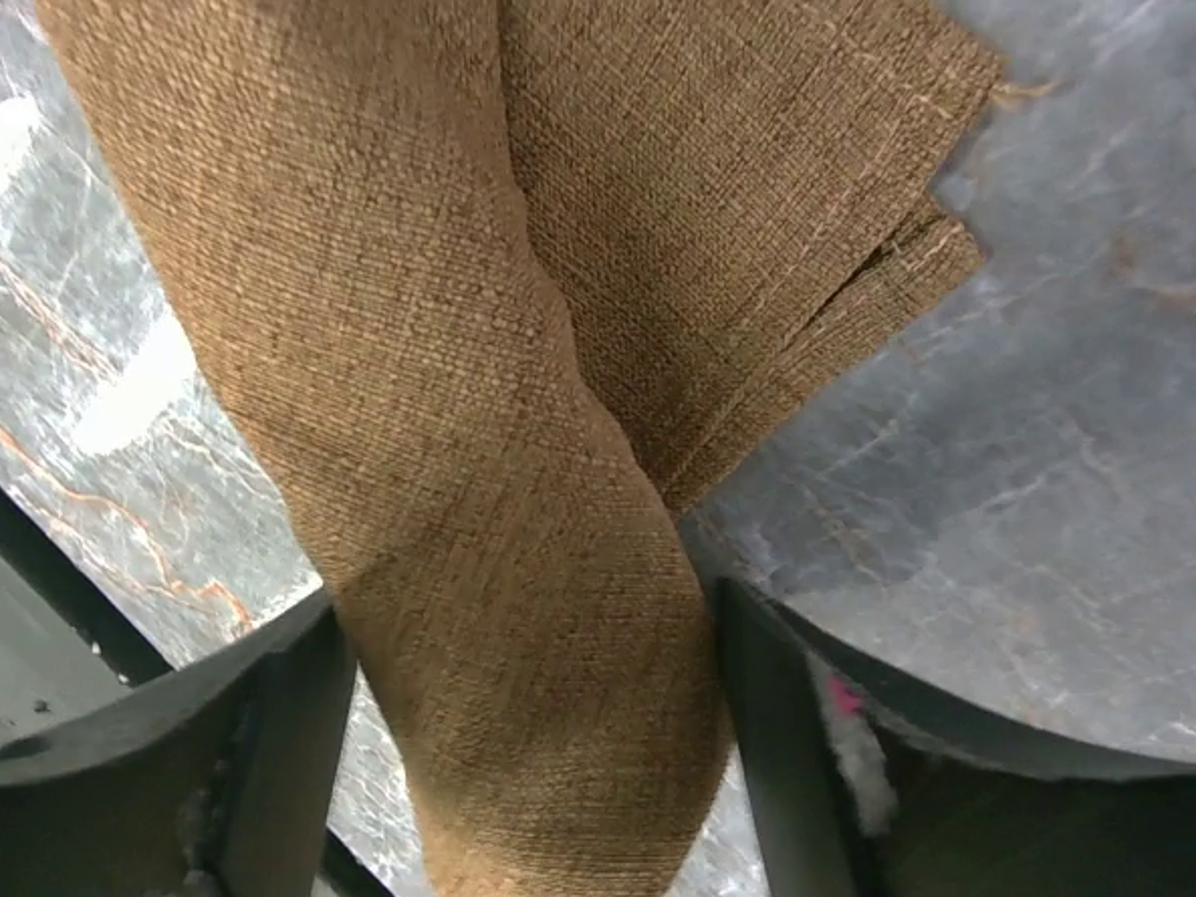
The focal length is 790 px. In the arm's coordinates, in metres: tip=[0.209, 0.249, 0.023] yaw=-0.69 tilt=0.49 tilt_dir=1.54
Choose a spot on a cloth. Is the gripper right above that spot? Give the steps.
Cloth: at (507, 263)
Spot straight below the gripper: (536, 596)
Gap right in the picture ~ 0.004 m
Gap up in the picture ~ 0.067 m
Picture right, in the arm's axes = (cos(yaw), sin(yaw)) = (cos(-0.69), sin(-0.69)) = (0.771, -0.637)
Picture up, in the arm's axes = (-sin(yaw), cos(yaw)) = (0.637, 0.771)
Move = gap right * picture right + gap up * picture up = 0.004 * (0.771, -0.637) + 0.067 * (0.637, 0.771) = (0.046, 0.049) m
New position = tip + move = (0.209, 0.249) + (0.046, 0.049) = (0.255, 0.298) m
Length of the move = sqrt(0.046**2 + 0.049**2) = 0.067 m
Lined up (within 0.02 m)? 0.067 >= 0.02, so no
